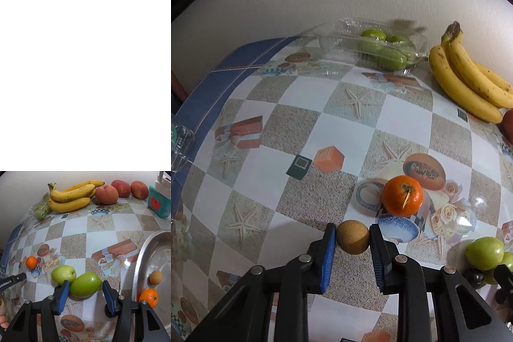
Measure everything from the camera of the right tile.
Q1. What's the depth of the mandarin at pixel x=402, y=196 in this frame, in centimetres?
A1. 12.1

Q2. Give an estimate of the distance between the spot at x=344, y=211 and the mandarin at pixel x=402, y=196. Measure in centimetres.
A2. 5.7

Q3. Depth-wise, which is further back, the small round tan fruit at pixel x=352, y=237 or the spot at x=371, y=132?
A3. spot at x=371, y=132

